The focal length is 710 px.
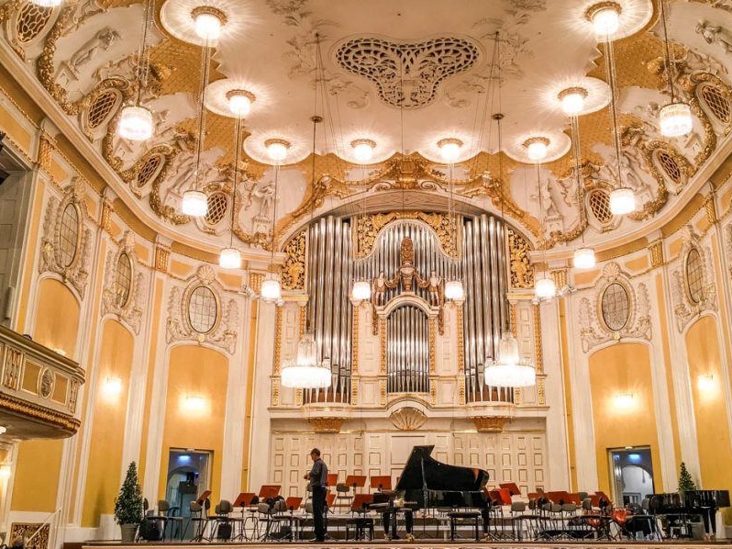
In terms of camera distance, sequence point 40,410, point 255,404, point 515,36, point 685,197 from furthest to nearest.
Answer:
point 255,404
point 685,197
point 515,36
point 40,410

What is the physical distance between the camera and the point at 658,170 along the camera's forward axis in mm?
16098

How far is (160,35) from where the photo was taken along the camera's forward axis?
510 inches

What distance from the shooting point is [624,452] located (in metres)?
18.0

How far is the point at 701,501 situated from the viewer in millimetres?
13108

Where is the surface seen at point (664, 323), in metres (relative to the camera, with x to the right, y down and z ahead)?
(7.07, 1.16, 16.46)

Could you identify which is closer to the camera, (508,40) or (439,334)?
(508,40)

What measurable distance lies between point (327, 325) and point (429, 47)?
8.40 metres

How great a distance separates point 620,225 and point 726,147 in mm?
4628

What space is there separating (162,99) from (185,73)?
40.1 inches

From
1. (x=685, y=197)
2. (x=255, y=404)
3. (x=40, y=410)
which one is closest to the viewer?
(x=40, y=410)

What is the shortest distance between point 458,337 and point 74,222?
32.3ft

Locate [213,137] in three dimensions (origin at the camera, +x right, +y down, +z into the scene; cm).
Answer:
(-347, -312, 1652)

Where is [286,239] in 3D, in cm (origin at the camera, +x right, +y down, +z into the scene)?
(-218, -97, 1990)

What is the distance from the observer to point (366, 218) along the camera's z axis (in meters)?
20.6

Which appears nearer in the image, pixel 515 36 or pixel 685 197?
pixel 515 36

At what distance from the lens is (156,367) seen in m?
17.1

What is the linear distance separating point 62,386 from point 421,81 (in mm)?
8594

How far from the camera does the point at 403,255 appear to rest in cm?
1978

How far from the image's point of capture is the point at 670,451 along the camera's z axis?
15.8 meters

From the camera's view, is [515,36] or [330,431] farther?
[330,431]

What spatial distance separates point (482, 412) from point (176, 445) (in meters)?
7.53

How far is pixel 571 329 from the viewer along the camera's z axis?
18.6 meters
